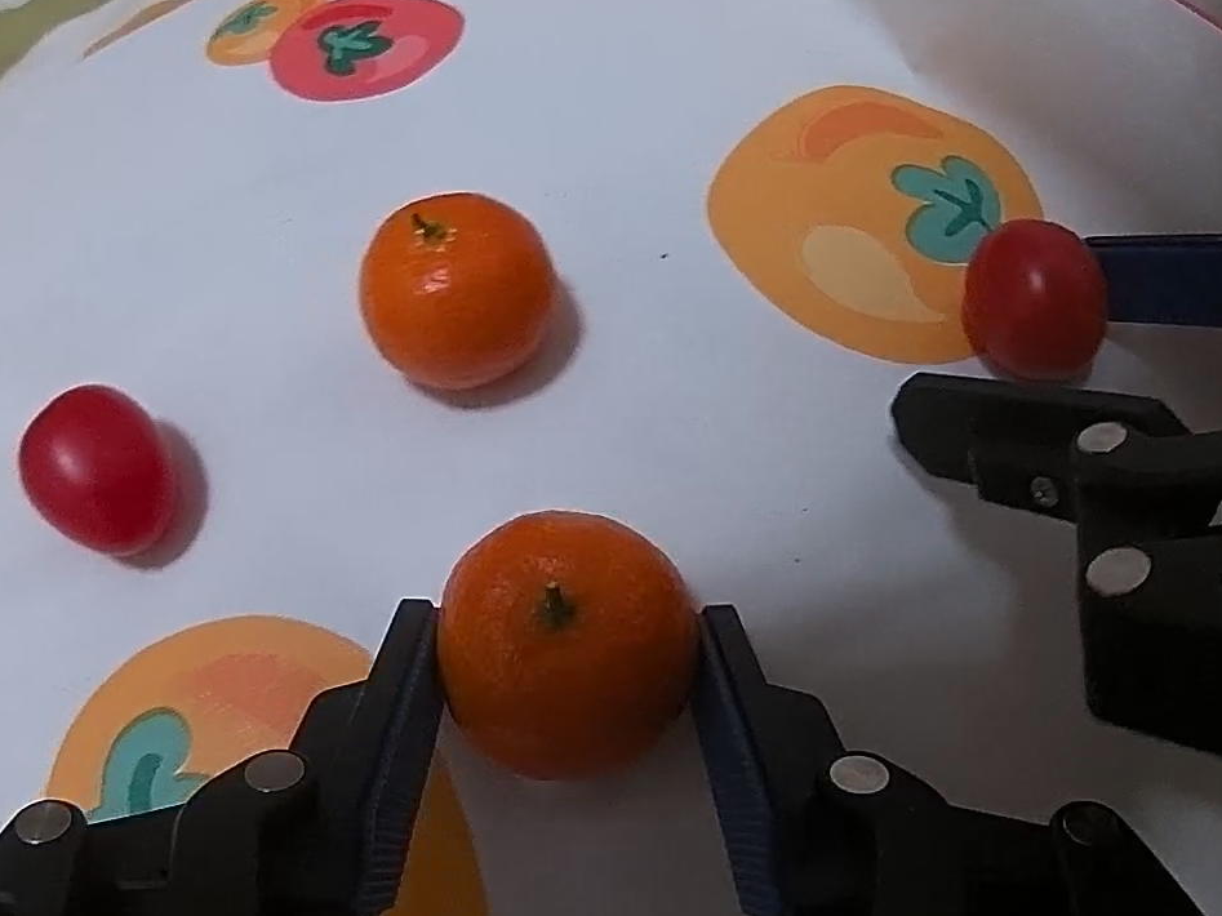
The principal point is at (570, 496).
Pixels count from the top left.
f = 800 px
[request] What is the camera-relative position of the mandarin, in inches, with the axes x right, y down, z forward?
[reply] (0.0, 1.1, 3.8)
